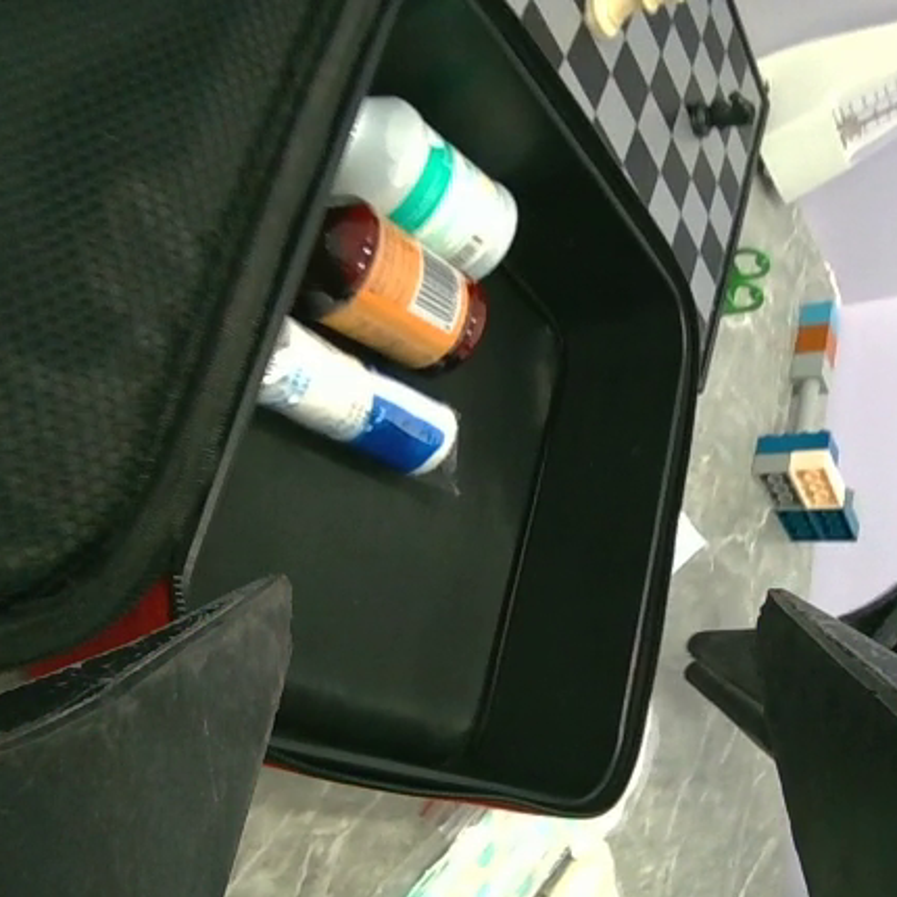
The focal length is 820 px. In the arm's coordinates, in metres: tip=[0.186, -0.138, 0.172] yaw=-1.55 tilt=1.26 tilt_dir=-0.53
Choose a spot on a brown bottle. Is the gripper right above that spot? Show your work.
Brown bottle: pixel (386, 293)
Going straight down, the gripper lands at: (69, 582)
Error right in the image ≈ 0.077 m
Error up in the image ≈ 0.098 m
Image right, in the arm's axes = (cos(yaw), sin(yaw)) = (cos(-1.55), sin(-1.55)) = (0.021, -1.000)
Image up, in the arm's axes = (-sin(yaw), cos(yaw)) = (1.000, 0.021)
Move = error right * image right + error up * image up = 0.077 * (0.021, -1.000) + 0.098 * (1.000, 0.021) = (0.100, -0.075) m
Goal = tip + move = (0.186, -0.138) + (0.100, -0.075) = (0.286, -0.213) m
Length of the move = sqrt(0.100^2 + (-0.075)^2) = 0.125 m
Lined up (within 0.02 m)? 0.125 >= 0.02, so no
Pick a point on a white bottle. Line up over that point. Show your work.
White bottle: pixel (401, 167)
Going straight down, the gripper lands at: (69, 582)
Error right in the image ≈ 0.083 m
Error up in the image ≈ 0.145 m
Image right, in the arm's axes = (cos(yaw), sin(yaw)) = (cos(-1.55), sin(-1.55)) = (0.021, -1.000)
Image up, in the arm's axes = (-sin(yaw), cos(yaw)) = (1.000, 0.021)
Move = error right * image right + error up * image up = 0.083 * (0.021, -1.000) + 0.145 * (1.000, 0.021) = (0.147, -0.080) m
Goal = tip + move = (0.186, -0.138) + (0.147, -0.080) = (0.333, -0.218) m
Length of the move = sqrt(0.147^2 + (-0.080)^2) = 0.167 m
Lined up to begin with (within 0.02 m)? 0.167 >= 0.02, so no
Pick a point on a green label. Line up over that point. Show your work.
Green label: pixel (420, 203)
Going straight down, the gripper lands at: (69, 582)
Error right in the image ≈ 0.096 m
Error up in the image ≈ 0.138 m
Image right, in the arm's axes = (cos(yaw), sin(yaw)) = (cos(-1.55), sin(-1.55)) = (0.021, -1.000)
Image up, in the arm's axes = (-sin(yaw), cos(yaw)) = (1.000, 0.021)
Move = error right * image right + error up * image up = 0.096 * (0.021, -1.000) + 0.138 * (1.000, 0.021) = (0.140, -0.093) m
Goal = tip + move = (0.186, -0.138) + (0.140, -0.093) = (0.326, -0.231) m
Length of the move = sqrt(0.140^2 + (-0.093)^2) = 0.168 m
Lined up to begin with (within 0.02 m)? 0.168 >= 0.02, so no
